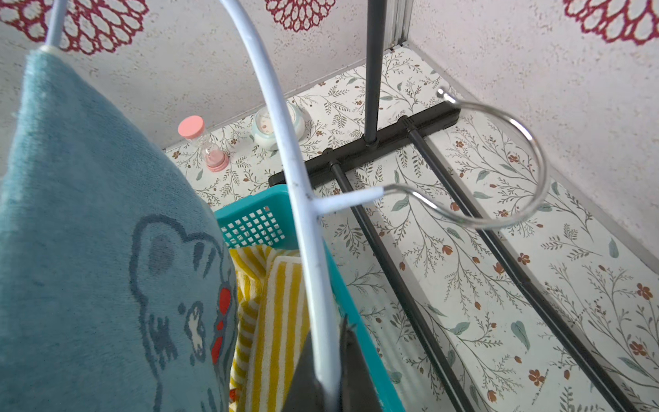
### Depth to the point at [295, 293], please. (Unit: centimeters) No need to be exact. Leave out the unit.
28

### What distance is the point at [541, 281] from the camera at in centimeters? No need to be exact. Leave out the unit.
38

### quick q: the point at [524, 183] farther from cam than the point at [371, 394]? (Y/N)
Y

### What's the z-distance of the point at [355, 103] from the camera in centimeters? No need to be exact. Leave out the unit.
57

### Where along the depth axis is the point at [481, 162], counting from the camera in centimeters? No need to be exact. Leave out the unit.
47

### Estimate the real-world distance between the point at [355, 103] and the point at [371, 394]. (Unit: centimeters) No need to be exact. Leave out the unit.
57

